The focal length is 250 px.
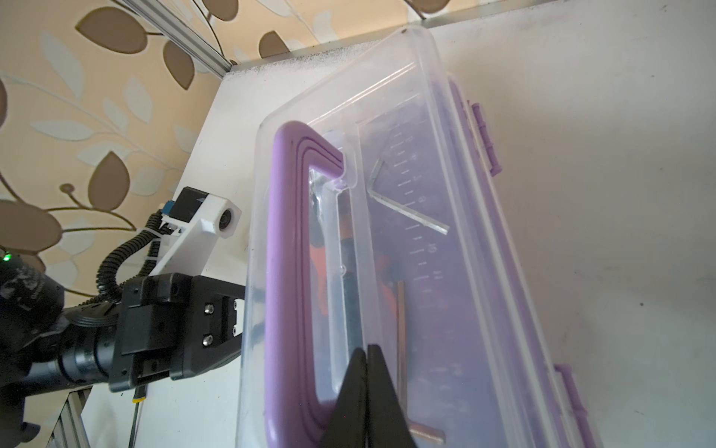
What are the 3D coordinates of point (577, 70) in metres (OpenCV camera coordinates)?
(0.177, -0.116, 0.210)

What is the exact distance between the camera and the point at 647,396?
0.14 m

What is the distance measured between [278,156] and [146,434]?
0.49m

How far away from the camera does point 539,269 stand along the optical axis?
0.610 ft

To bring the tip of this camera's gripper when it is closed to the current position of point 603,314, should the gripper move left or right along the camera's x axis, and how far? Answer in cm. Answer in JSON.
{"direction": "right", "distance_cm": 15.4}

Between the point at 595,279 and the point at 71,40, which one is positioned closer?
the point at 595,279

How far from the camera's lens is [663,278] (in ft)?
0.50

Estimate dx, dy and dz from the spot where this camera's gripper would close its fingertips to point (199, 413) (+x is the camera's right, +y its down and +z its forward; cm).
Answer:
(-21.4, 18.3, 22.6)

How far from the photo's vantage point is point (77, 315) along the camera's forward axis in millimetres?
187

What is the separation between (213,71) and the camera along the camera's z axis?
0.61 metres

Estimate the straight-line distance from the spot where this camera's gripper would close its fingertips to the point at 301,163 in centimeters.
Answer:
8.1

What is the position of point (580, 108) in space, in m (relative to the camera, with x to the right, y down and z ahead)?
(0.171, -0.082, 0.202)

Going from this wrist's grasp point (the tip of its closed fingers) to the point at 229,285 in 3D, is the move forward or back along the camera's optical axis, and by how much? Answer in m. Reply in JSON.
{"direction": "forward", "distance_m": 0.111}

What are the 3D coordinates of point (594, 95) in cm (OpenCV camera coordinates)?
(18.2, -9.2, 19.9)

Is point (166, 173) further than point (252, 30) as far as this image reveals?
Yes

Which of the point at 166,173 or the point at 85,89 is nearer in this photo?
the point at 85,89

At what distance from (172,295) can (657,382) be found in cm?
30.8

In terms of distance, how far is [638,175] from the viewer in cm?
17.3

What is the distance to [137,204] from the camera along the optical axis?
1.794ft

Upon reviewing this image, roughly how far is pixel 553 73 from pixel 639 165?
100 millimetres

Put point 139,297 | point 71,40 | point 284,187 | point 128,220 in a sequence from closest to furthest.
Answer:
point 284,187
point 139,297
point 71,40
point 128,220

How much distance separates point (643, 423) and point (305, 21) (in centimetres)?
55.2

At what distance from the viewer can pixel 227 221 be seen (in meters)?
0.24

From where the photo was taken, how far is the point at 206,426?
1.009 feet

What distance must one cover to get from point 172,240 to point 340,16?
365 millimetres

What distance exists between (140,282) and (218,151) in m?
0.38

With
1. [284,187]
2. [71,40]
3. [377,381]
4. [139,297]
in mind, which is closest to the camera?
[377,381]
